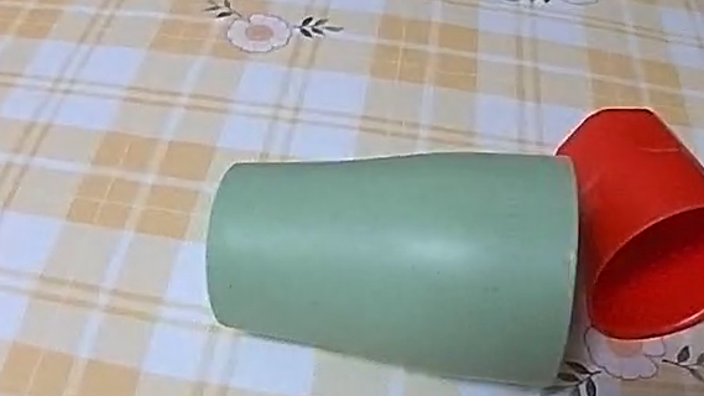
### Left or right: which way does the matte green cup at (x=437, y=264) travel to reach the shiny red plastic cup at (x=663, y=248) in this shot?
right

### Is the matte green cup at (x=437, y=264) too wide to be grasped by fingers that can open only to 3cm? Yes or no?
yes

